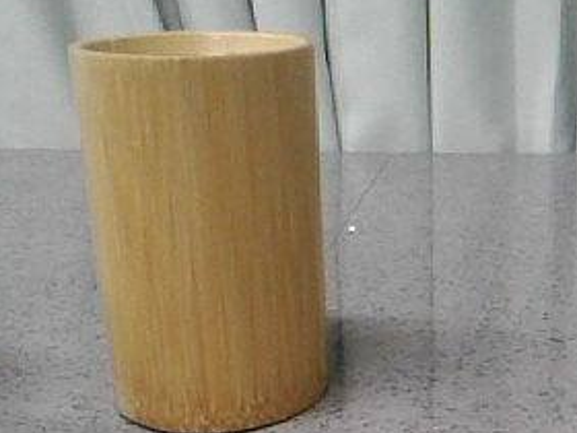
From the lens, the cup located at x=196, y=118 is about 31 cm away.
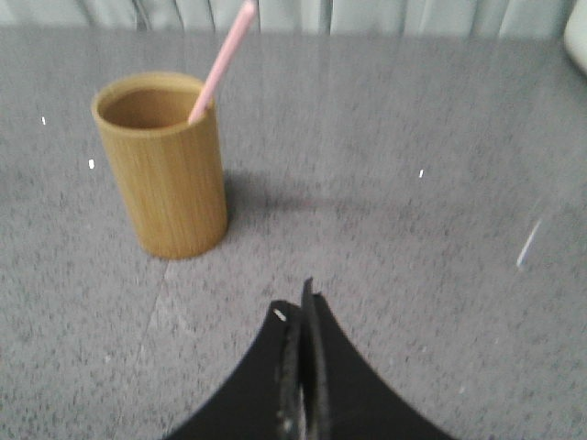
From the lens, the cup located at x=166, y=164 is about 31 cm away.
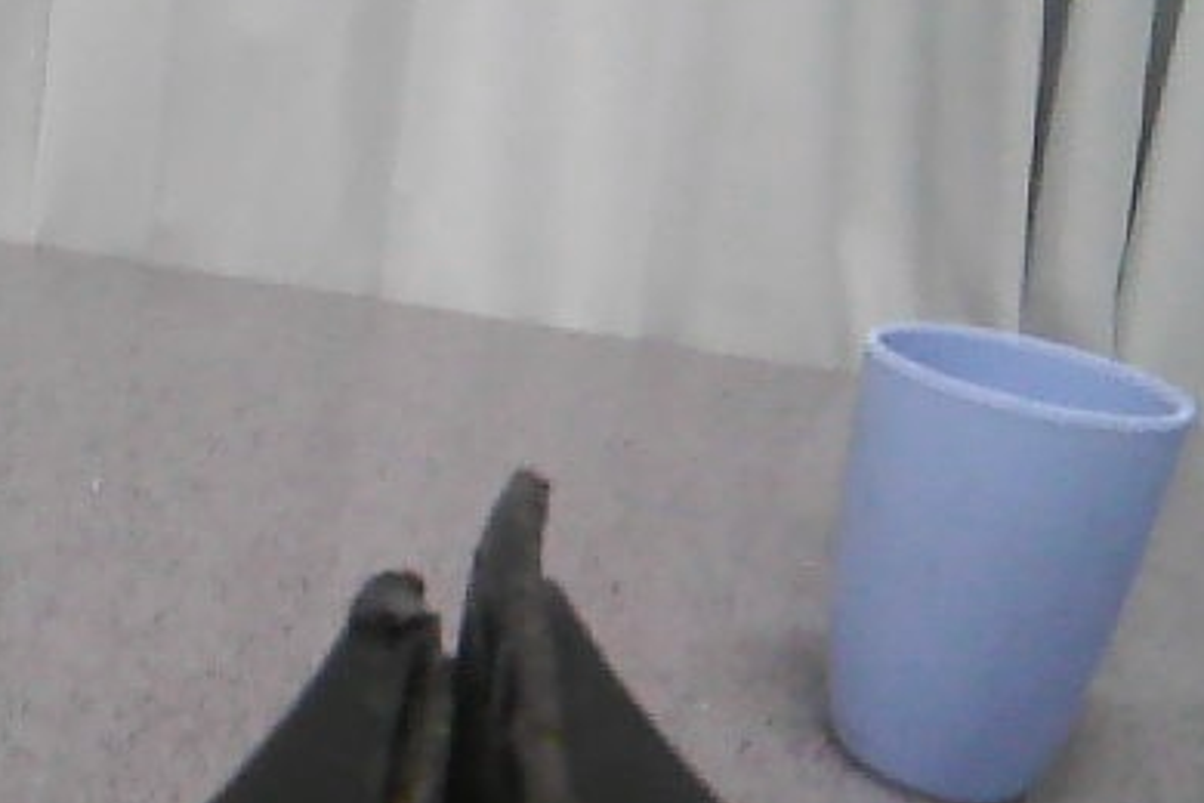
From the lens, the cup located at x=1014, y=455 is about 35 cm away.
